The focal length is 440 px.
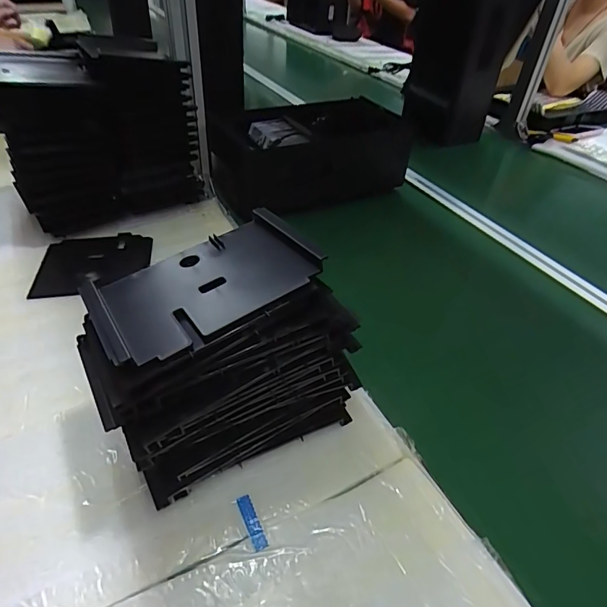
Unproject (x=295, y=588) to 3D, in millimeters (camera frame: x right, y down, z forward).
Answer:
(-7, 229, 350)

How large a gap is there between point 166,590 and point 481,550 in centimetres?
26.3

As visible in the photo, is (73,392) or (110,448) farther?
(73,392)

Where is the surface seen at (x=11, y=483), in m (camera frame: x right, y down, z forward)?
(-0.274, 0.169, 0.410)

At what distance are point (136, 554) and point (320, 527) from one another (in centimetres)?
15.7

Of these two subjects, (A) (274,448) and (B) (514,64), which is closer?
(A) (274,448)

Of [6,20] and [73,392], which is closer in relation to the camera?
[73,392]

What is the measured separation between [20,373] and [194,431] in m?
0.28

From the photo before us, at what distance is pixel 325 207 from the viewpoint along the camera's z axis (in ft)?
2.96

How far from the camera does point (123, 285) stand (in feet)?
1.26

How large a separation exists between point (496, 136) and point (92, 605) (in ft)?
4.32

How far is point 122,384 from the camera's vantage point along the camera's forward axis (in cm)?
30.4

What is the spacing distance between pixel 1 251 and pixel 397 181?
2.345 ft

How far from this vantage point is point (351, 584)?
1.158 ft

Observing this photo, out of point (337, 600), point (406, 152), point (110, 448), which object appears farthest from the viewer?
point (406, 152)

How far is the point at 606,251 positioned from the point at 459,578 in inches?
66.20

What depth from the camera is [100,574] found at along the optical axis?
1.161ft

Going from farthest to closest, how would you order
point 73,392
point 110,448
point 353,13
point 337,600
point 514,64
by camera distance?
point 353,13 > point 514,64 > point 73,392 > point 110,448 > point 337,600

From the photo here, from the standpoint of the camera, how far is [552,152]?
1.11 m

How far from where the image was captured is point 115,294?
1.220 feet

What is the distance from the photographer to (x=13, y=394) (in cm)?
48.3

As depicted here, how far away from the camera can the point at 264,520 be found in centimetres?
38.6

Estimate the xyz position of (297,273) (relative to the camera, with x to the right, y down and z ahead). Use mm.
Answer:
(-5, -25, 357)
